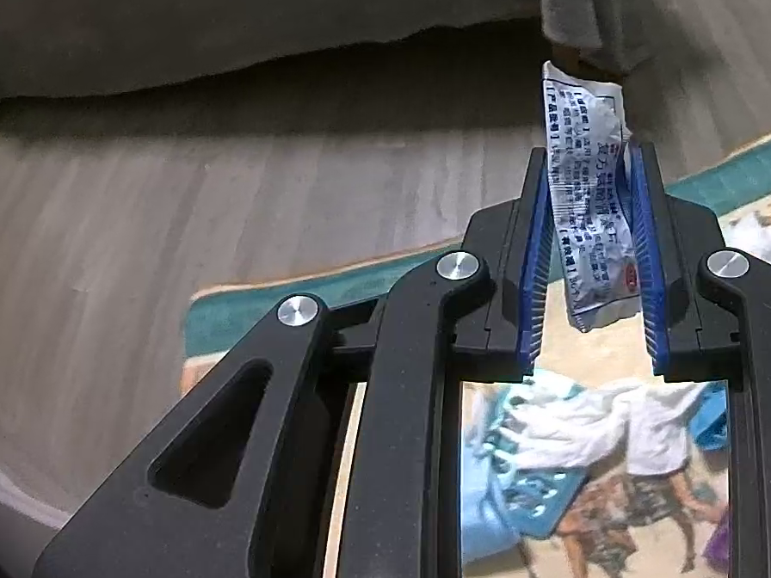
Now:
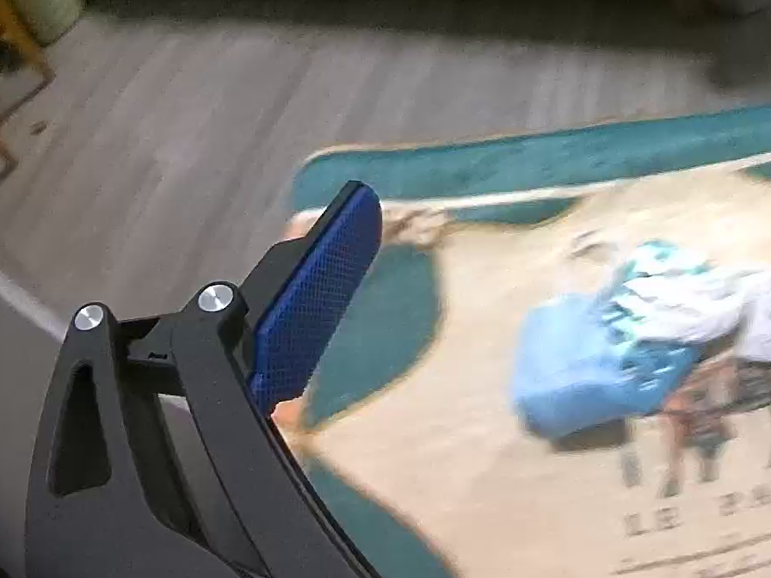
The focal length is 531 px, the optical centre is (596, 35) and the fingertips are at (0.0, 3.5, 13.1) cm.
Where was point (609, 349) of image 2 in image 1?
[491, 481]
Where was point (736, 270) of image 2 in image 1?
[609, 389]
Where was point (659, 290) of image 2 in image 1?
[531, 418]
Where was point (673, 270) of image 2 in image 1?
[543, 396]
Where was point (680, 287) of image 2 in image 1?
[551, 415]
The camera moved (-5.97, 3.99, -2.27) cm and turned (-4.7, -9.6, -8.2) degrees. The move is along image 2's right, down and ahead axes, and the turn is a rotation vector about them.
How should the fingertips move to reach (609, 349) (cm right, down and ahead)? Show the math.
In image 1: (491, 481)
Lens distortion: too large to triangulate
Depth by eye ≈ 25.5 cm
Right of the camera ≈ 0.7 cm
Down from the camera ≈ 17.3 cm
From the fingertips = (right, down, depth) − fingertips = (0.7, 17.3, 25.5) − (0.0, 3.5, 13.1) = (0.7, 13.8, 12.4) cm
Between the fingers? no
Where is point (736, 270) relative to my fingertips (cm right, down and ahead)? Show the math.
In image 1: (609, 389)
Lens distortion: too large to triangulate
Depth by eye ≈ 28.2 cm
Right of the camera ≈ 8.2 cm
Down from the camera ≈ 13.8 cm
From the fingertips = (right, down, depth) − fingertips = (8.2, 13.8, 28.2) − (0.0, 3.5, 13.1) = (8.2, 10.3, 15.1) cm
Between the fingers? no
